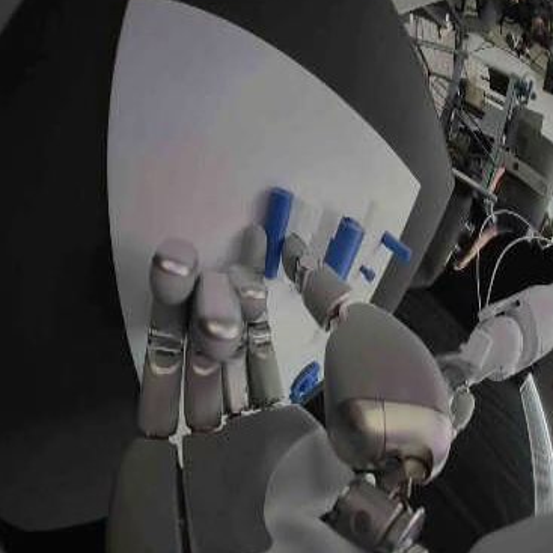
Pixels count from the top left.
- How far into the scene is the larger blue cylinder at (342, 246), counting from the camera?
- Around 15.2 cm.
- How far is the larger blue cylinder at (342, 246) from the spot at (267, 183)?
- Somewhere around 7.2 cm.
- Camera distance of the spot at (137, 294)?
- It's about 9.8 cm away.
